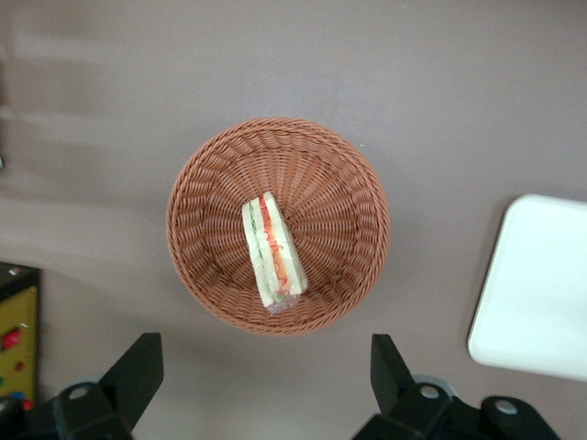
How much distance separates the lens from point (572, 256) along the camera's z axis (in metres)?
0.52

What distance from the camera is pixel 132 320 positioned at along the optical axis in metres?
0.56

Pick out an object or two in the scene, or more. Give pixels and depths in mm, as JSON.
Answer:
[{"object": "basket", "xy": [348, 183], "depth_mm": 488}, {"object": "tray", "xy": [537, 285], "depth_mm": 530}]

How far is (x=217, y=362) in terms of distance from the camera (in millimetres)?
571

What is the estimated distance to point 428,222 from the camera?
51.7 cm

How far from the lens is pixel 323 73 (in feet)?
1.57

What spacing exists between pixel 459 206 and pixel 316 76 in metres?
0.27

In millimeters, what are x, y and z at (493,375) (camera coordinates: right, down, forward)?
(317, 241, 565)

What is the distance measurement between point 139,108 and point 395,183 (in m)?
0.37

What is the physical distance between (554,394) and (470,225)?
0.32 metres

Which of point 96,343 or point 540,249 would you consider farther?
point 96,343

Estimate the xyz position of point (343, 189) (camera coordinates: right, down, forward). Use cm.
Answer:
(6.6, -5.0, 49.6)

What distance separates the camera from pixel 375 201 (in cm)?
45.1

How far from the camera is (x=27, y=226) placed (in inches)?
20.82

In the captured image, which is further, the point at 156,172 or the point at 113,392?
the point at 156,172

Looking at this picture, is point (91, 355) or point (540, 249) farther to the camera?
point (91, 355)

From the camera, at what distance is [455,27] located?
18.22 inches

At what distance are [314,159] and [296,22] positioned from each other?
179mm
